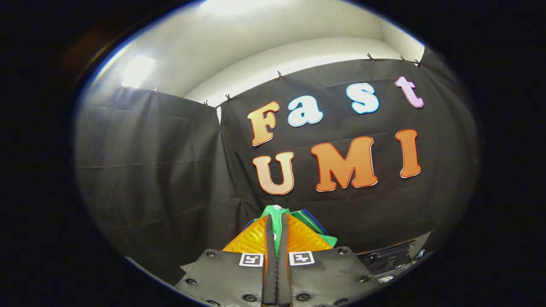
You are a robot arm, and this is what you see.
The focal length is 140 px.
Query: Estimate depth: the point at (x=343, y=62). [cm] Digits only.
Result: 74.3
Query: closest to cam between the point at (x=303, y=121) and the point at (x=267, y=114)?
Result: point at (x=303, y=121)
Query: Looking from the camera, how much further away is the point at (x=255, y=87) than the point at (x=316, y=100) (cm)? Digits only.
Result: 29.3
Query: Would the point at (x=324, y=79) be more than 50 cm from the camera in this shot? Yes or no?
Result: yes
